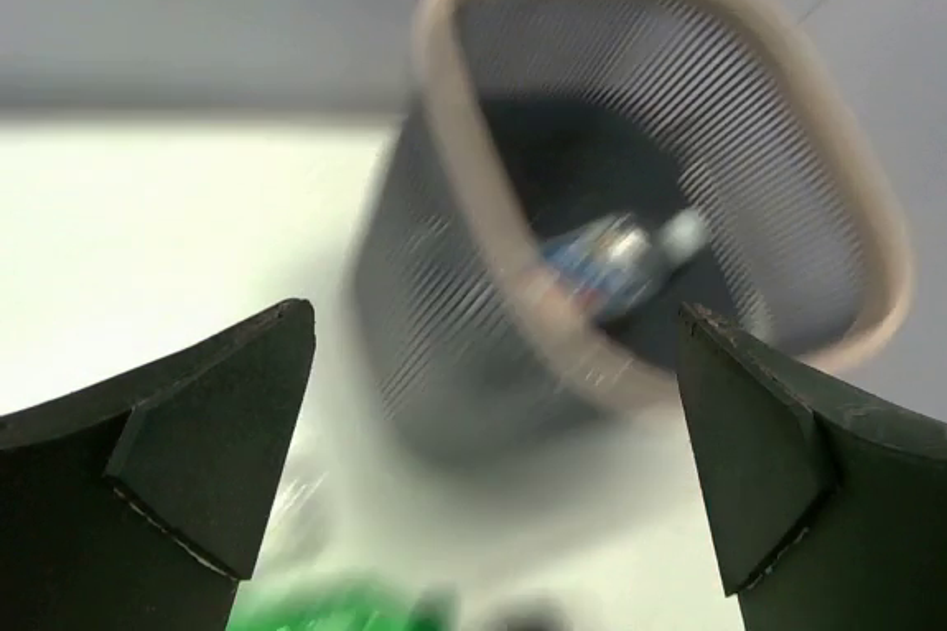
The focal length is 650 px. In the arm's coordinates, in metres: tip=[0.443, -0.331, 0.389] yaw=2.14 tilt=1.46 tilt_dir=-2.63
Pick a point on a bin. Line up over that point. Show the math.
Bin: pixel (432, 71)
Spot straight below the gripper: (270, 528)
Error right in the image ≈ -0.002 m
Error up in the image ≈ 0.142 m
Image right, in the arm's axes = (cos(yaw), sin(yaw)) = (cos(2.14), sin(2.14)) = (-0.539, 0.842)
Image up, in the arm's axes = (-sin(yaw), cos(yaw)) = (-0.842, -0.539)
Move = error right × image right + error up × image up = -0.002 × (-0.539, 0.842) + 0.142 × (-0.842, -0.539) = (-0.118, -0.078) m
New position = tip + move = (0.443, -0.331) + (-0.118, -0.078) = (0.325, -0.409) m
Distance to move = √((-0.118)² + (-0.078)²) = 0.141 m
Already lined up (within 0.02 m)? 0.141 ≥ 0.02, so no
